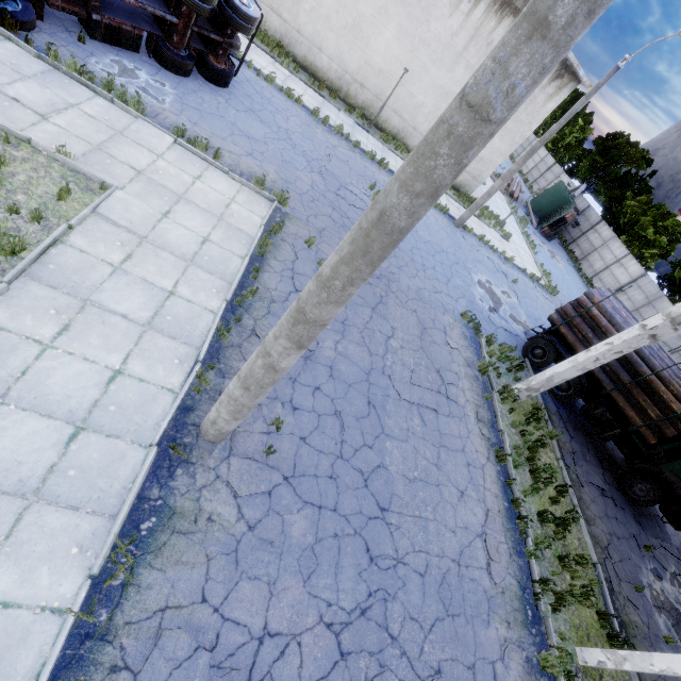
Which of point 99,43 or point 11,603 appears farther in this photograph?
point 99,43

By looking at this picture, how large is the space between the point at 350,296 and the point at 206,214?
7.12 meters

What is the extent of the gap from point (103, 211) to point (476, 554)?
35.6 ft

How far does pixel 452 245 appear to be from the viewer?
1734cm

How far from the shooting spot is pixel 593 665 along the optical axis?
24.2 feet

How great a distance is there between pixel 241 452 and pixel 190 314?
117 inches

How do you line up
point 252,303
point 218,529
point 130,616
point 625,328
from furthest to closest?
point 625,328, point 252,303, point 218,529, point 130,616

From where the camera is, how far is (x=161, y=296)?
670 cm

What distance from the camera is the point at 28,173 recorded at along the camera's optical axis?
6.59m

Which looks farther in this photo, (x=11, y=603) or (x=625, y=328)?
(x=625, y=328)

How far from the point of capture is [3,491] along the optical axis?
416 centimetres

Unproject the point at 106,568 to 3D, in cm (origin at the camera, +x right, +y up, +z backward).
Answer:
(-294, -288, -429)

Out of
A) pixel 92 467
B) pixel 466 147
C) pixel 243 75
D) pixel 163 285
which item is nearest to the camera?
pixel 466 147

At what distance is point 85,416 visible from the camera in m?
5.02

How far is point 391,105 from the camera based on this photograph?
19984 millimetres

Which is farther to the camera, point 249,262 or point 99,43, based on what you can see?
point 99,43

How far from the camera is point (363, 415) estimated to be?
26.2 ft

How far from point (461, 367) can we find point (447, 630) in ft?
23.5

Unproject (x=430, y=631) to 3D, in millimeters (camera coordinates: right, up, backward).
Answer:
(1615, -5228, -6117)

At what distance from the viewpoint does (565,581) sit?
872 cm

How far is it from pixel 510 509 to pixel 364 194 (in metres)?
12.7

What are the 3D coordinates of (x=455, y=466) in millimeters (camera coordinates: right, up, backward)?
(2972, -3246, -8766)

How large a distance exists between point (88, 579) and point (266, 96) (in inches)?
669
